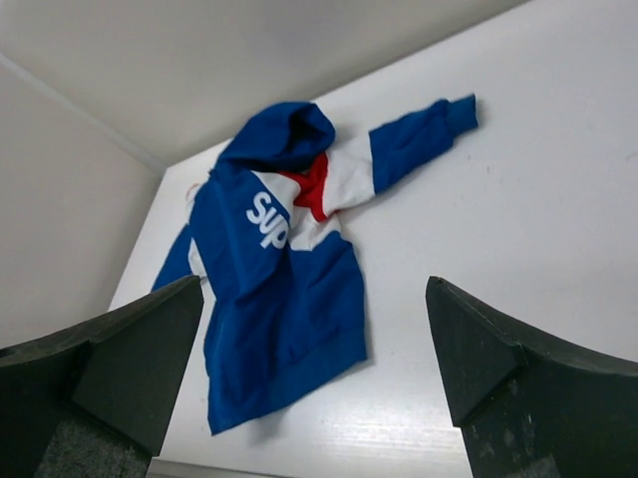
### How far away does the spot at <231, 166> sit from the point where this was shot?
About 61.3 cm.

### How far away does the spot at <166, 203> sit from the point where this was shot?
About 98.2 cm.

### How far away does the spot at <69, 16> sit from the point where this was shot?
About 75.7 cm.

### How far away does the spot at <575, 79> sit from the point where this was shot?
About 50.8 cm.

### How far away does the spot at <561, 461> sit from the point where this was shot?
About 6.8 cm.

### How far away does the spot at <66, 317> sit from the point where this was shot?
About 84.4 cm.

